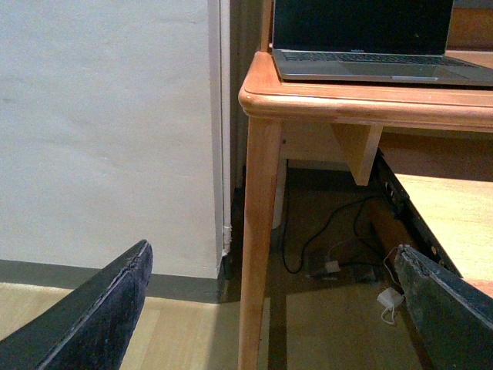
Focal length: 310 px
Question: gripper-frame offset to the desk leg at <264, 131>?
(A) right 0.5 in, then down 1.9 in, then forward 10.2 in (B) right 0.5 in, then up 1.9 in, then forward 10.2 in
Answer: A

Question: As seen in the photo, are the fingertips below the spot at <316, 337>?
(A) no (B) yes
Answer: A

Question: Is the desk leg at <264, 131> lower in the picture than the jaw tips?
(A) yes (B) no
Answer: B

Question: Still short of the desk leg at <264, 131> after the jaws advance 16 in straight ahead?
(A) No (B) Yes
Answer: A

